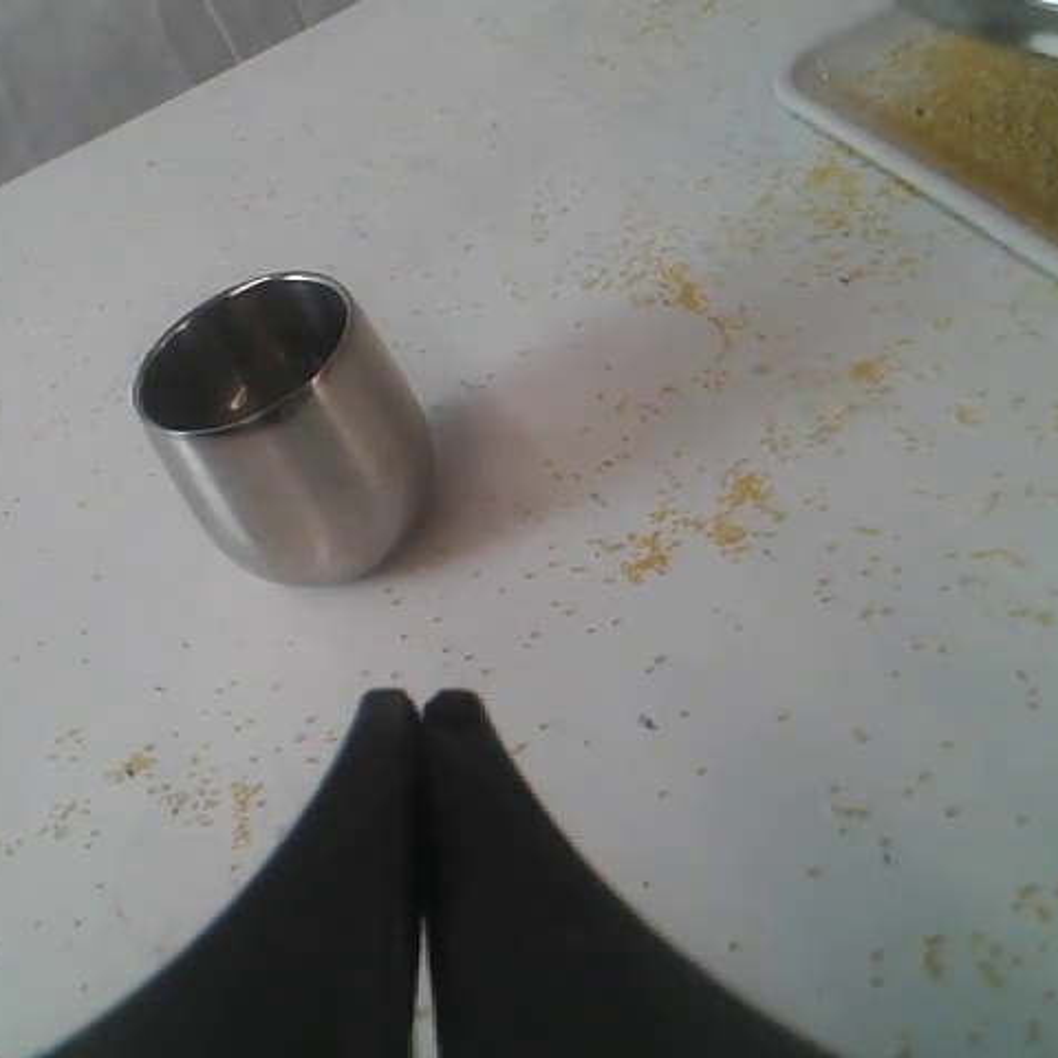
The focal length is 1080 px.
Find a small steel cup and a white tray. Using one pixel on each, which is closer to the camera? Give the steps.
Small steel cup: pixel (278, 408), depth ~ 27.6 cm
White tray: pixel (836, 65), depth ~ 43.2 cm
Depths: 27.6 < 43.2
Closer to the camera: small steel cup
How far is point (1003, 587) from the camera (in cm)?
25.4
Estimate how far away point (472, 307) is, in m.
0.407
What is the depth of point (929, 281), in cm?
33.5
